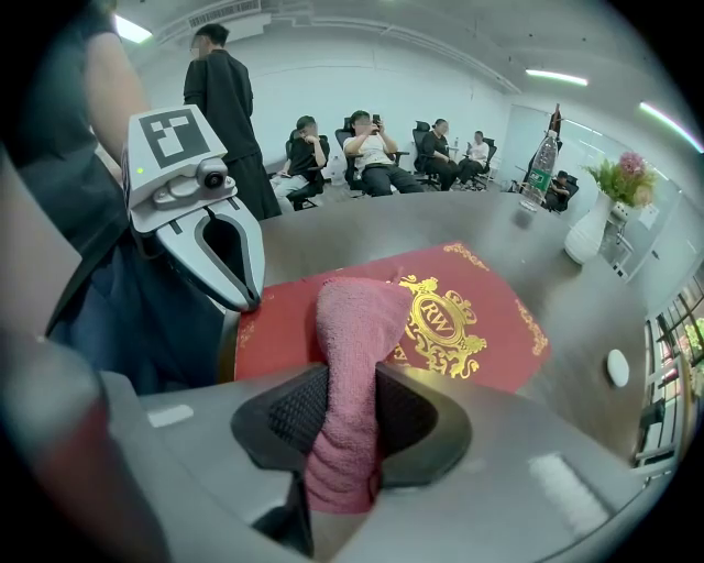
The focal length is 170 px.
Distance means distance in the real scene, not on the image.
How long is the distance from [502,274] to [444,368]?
0.739 feet

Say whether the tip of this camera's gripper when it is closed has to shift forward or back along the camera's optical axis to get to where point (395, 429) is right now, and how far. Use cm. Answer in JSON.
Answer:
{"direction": "back", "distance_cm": 2.9}

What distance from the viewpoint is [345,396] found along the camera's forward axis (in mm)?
94

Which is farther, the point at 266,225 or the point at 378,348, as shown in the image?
the point at 266,225

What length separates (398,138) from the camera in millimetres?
2349

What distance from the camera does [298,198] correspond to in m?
1.473

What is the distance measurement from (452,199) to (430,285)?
0.431 meters

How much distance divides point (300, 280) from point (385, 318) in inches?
3.97

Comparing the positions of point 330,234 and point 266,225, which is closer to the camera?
point 330,234

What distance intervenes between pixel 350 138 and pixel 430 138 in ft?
5.297

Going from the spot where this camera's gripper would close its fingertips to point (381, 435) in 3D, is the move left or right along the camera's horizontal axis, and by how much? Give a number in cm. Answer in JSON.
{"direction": "right", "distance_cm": 2.6}

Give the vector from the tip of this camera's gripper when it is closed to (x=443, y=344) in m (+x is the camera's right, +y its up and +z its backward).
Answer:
(0.078, 0.005, -0.009)

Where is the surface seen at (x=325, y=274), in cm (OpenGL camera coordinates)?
(-2.9, 1.0, -17.6)

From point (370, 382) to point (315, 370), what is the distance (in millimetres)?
36

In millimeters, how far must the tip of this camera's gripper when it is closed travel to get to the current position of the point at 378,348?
27

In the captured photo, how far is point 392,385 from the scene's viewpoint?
8.4 centimetres

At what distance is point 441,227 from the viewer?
1.024 ft

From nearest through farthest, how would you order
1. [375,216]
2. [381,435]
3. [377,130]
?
[381,435]
[375,216]
[377,130]

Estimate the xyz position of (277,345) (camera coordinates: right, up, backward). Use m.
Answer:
(-0.060, -0.050, -0.123)

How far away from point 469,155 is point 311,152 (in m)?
3.258

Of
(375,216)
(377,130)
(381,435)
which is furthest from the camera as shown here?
(377,130)

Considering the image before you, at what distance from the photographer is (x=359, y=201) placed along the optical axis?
405 millimetres

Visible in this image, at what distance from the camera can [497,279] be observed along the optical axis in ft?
0.487

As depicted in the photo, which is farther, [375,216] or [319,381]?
[375,216]

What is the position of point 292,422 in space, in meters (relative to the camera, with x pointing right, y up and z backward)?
(-0.030, -0.069, -0.065)

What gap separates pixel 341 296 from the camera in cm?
11.8

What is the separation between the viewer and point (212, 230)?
12.0 centimetres
